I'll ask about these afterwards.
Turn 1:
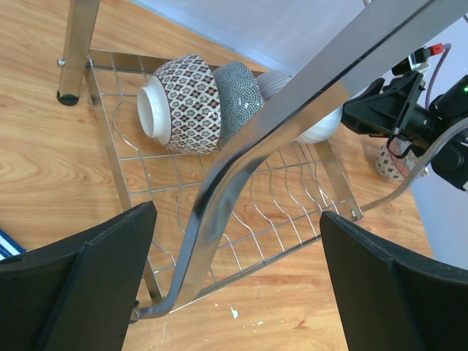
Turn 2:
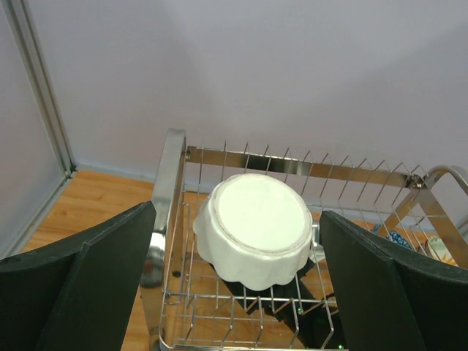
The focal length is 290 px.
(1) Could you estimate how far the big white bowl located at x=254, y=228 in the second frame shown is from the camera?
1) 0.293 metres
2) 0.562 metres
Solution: 1)
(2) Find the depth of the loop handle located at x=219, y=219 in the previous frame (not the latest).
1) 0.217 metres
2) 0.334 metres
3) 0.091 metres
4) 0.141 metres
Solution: 4)
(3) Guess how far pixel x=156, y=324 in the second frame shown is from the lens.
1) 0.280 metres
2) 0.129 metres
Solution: 1)
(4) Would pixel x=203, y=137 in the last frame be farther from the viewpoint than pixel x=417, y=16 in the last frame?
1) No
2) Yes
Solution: 2)
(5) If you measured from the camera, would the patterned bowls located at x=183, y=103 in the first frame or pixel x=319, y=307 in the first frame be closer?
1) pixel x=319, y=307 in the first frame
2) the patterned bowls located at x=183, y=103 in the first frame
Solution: 2)
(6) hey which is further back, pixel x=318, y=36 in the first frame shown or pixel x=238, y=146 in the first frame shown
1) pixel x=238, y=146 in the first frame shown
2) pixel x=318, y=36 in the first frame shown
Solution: 2)
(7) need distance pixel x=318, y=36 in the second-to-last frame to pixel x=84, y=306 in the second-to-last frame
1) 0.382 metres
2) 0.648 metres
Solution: 2)
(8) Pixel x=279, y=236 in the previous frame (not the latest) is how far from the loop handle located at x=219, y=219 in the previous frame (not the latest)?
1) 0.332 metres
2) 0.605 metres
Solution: 1)
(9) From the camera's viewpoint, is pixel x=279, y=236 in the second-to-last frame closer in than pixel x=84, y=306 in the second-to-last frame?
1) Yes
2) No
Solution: 2)
